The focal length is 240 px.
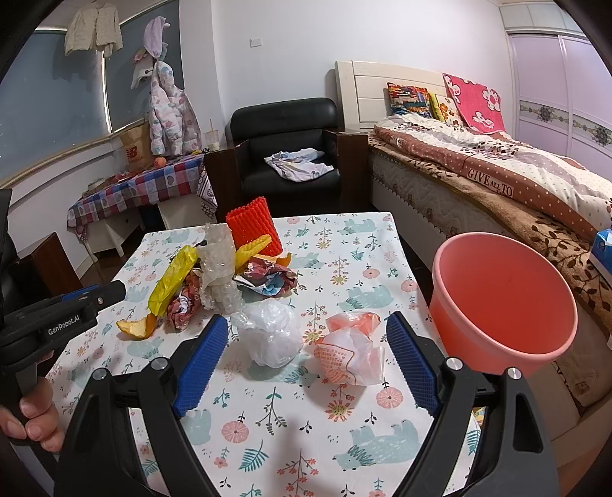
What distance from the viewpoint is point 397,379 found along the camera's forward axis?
0.172 m

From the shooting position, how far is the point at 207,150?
121.1 cm

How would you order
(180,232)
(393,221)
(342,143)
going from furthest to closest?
(342,143) → (180,232) → (393,221)

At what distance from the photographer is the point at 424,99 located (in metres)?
1.412

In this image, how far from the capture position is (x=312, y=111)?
58.95 inches

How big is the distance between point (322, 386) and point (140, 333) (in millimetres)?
224

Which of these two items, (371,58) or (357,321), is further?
(371,58)

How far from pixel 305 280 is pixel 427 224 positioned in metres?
0.695

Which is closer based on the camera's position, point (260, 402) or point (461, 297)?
point (260, 402)

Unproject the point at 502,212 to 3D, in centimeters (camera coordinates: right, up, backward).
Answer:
(47.4, 9.7, -41.9)

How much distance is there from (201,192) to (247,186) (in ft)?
0.886

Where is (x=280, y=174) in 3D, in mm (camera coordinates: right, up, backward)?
(-145, 416, -1217)

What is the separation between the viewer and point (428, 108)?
144.4 centimetres

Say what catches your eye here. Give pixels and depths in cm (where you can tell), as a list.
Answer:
- floral-clothed table (306, 421): 15.1 cm
- pink bucket (505, 302): 27.5 cm
- pink-white bag (354, 350): 16.3 cm
- bed (497, 172): 45.6 cm
- crumpled clear bag (272, 333)

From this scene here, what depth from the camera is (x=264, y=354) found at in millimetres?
178

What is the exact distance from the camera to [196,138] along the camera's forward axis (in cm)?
147.8

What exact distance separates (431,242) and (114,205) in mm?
1800

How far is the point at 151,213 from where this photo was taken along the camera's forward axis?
5.425 ft
